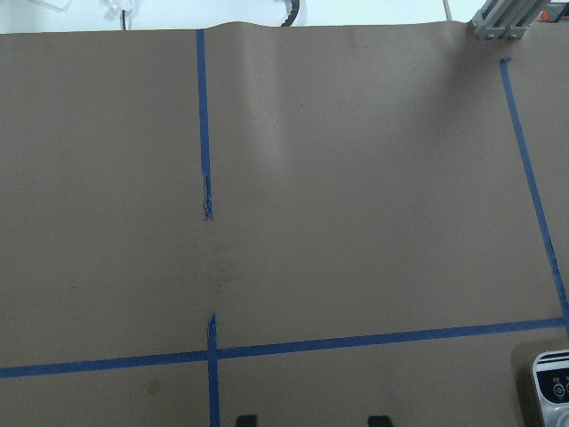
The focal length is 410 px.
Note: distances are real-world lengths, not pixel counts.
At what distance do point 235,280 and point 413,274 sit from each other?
0.663 feet

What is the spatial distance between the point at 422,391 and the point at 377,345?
6.6cm

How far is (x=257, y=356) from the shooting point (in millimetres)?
436

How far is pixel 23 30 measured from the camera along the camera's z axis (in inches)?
24.71

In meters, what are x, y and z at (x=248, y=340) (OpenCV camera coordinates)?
(-0.039, 0.132, 0.439)

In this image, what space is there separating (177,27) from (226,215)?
361 millimetres

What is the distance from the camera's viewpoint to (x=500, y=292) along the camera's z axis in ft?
1.551

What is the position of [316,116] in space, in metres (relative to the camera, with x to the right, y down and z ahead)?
(0.039, -0.123, 0.516)

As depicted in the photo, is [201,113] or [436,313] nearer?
[436,313]

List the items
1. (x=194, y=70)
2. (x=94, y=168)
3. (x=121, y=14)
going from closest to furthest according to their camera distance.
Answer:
(x=94, y=168) < (x=194, y=70) < (x=121, y=14)

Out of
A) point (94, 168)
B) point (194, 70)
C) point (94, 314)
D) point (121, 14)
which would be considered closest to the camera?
point (94, 314)

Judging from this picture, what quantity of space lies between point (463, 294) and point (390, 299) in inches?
3.35

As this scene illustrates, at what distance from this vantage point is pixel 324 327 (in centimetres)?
44.8

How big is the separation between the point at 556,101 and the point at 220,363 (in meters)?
0.537

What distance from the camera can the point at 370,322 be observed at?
0.453m

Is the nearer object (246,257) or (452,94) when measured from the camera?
(246,257)

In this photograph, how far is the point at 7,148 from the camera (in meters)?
0.476

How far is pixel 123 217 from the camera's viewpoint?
1.524 ft

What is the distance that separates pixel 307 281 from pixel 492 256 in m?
0.221

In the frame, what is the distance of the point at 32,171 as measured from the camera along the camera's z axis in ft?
1.545

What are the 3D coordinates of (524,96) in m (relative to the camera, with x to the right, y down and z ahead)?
(0.315, -0.158, 0.544)

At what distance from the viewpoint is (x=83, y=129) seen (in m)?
0.489

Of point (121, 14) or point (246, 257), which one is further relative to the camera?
point (121, 14)
